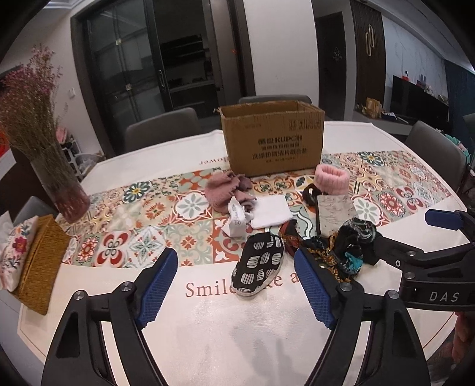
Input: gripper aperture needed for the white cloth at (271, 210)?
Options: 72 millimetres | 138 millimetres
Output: 72 millimetres
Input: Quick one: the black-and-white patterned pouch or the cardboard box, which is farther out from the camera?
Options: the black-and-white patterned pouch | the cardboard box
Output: the cardboard box
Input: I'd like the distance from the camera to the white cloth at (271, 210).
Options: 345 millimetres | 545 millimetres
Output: 345 millimetres
